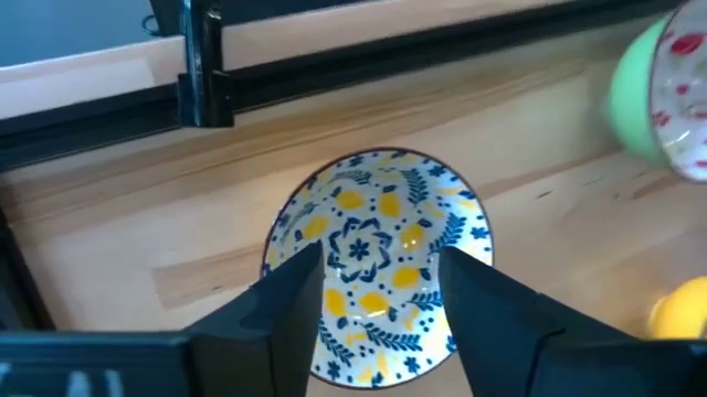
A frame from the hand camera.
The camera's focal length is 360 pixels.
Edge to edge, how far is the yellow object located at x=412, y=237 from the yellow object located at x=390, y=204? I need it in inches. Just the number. 0.3
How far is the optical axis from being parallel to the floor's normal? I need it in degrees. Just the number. 17
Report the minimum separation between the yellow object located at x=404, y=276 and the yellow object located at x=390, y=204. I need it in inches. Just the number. 1.2
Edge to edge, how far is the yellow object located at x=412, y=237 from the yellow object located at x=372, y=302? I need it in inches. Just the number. 1.2
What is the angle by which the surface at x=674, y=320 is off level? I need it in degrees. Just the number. 61
